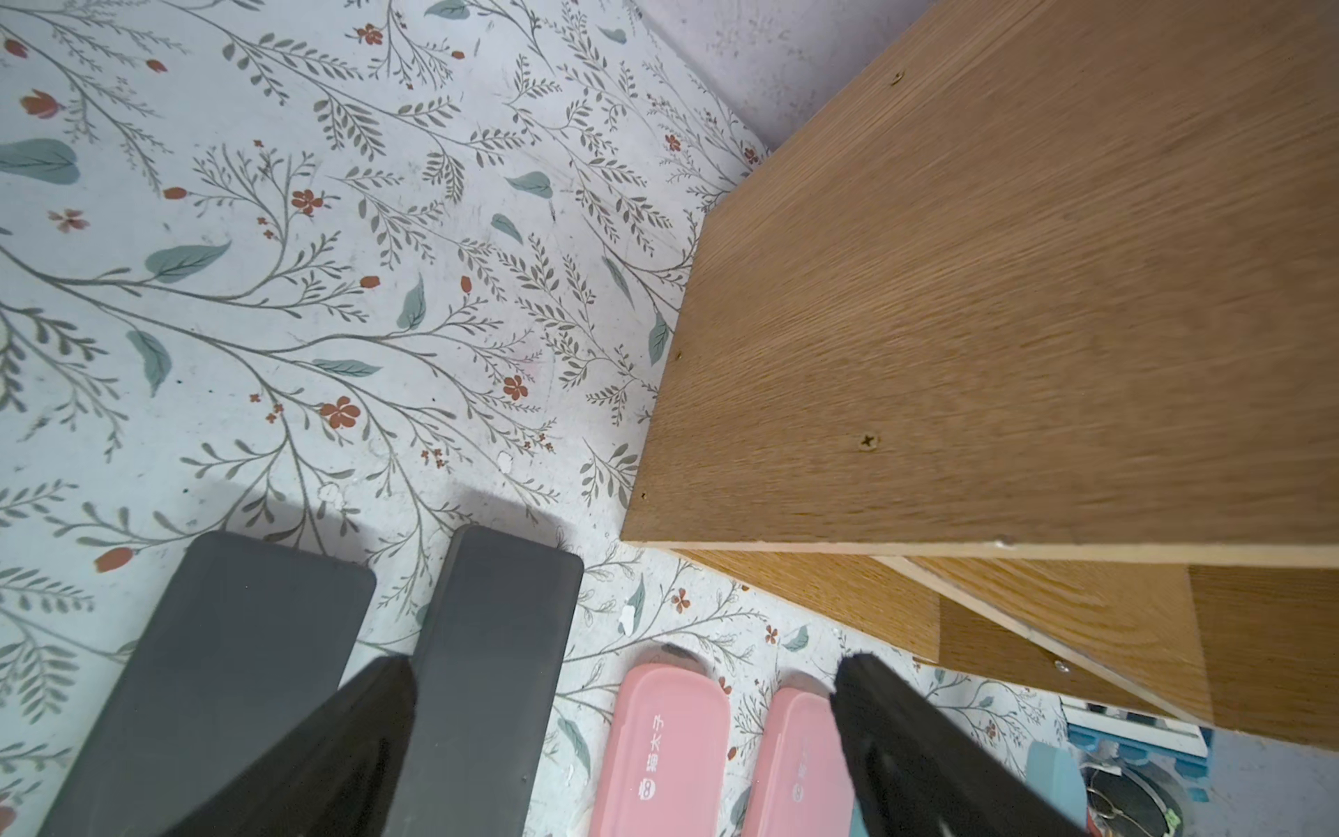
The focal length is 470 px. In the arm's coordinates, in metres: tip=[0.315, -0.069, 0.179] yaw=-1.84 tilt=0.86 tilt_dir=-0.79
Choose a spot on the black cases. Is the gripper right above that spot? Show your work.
Black cases: pixel (492, 651)
Going straight down, the gripper lands at: (481, 604)
Error right in the image ≈ 0.007 m
Error up in the image ≈ -0.020 m
Image right, in the arm's axes = (cos(yaw), sin(yaw)) = (cos(-1.84), sin(-1.84)) = (-0.266, -0.964)
Image up, in the arm's axes = (-sin(yaw), cos(yaw)) = (0.964, -0.266)
Move = error right × image right + error up × image up = 0.007 × (-0.266, -0.964) + (-0.020) × (0.964, -0.266) = (-0.021, -0.001) m
New position = tip + move = (0.315, -0.069) + (-0.021, -0.001) = (0.294, -0.070) m
Length of the move = √((-0.021)² + (-0.001)²) = 0.021 m
Lined up (within 0.02 m)? 0.021 ≥ 0.02, so no
